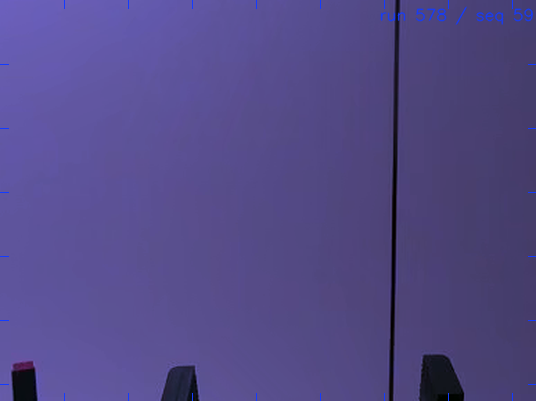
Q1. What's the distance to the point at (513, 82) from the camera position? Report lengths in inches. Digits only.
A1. 18.2

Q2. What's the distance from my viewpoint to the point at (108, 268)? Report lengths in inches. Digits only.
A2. 21.7

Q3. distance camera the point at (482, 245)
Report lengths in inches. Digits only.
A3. 19.0

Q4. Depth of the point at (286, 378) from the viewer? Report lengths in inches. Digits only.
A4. 20.9

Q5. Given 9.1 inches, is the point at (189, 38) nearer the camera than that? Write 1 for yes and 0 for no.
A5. 0

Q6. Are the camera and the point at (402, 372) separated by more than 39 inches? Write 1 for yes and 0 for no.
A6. 0

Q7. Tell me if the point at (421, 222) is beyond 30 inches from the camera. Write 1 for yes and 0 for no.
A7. 0

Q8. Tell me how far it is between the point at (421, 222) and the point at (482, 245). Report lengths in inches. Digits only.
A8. 2.3

